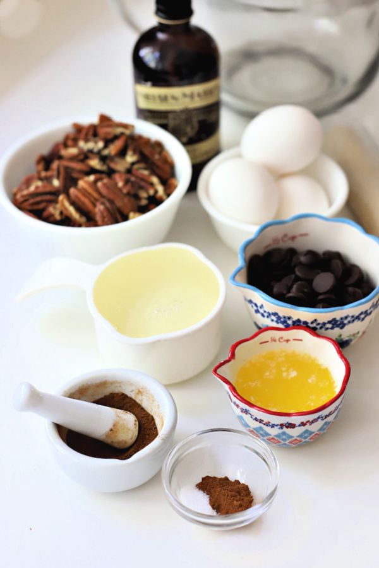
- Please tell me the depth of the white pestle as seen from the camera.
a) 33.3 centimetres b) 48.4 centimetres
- b
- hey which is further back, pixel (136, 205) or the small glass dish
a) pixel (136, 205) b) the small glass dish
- a
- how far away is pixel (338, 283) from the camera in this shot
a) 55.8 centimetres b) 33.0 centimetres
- a
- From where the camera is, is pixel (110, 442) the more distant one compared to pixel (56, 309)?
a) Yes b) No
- b
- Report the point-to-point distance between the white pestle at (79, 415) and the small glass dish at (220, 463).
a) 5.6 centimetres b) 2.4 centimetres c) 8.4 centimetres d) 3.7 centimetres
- c
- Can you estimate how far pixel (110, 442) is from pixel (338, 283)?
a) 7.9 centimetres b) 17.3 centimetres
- b
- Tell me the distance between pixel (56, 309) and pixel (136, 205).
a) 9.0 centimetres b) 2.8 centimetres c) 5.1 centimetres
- a
